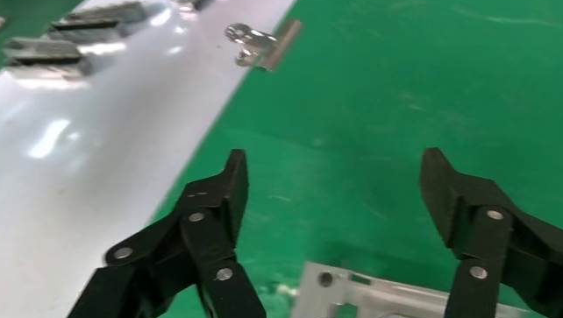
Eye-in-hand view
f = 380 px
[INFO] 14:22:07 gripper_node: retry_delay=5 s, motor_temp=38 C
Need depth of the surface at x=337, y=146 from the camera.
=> Around 298 mm.
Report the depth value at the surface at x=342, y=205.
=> Its depth is about 270 mm.
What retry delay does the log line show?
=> The log line shows a retry delay of 5 s.
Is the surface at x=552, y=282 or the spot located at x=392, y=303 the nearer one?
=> The surface at x=552, y=282 is the nearer one.
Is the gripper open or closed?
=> It is open.
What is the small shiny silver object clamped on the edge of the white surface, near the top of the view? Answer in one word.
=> Clip
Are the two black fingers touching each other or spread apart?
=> Spread apart.
